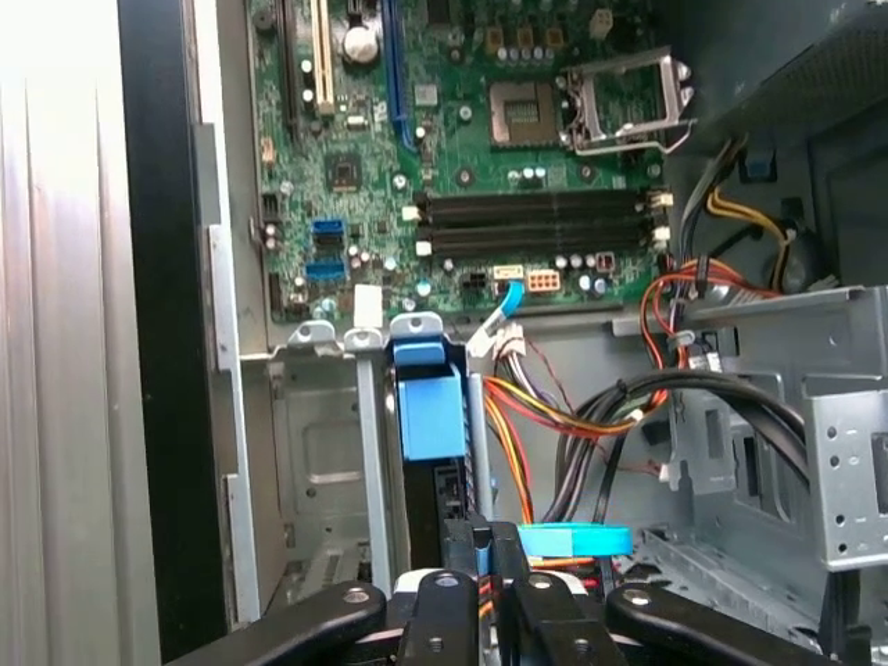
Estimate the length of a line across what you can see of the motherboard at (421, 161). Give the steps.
Real span ~ 24.4 cm
Edge pixels: (258, 161), (661, 161)
Apparent span = 661 - 258 = 403 px
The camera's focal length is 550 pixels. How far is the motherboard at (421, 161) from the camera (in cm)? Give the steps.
Depth = focal length * real span / apparent span = 550 * 24.4 / 403 = 33.3 cm
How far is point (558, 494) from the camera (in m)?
0.278
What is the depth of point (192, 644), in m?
0.157
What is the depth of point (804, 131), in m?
0.332
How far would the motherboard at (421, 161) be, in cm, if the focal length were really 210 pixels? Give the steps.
Depth = focal length * real span / apparent span = 210 * 24.4 / 403 = 12.7 cm
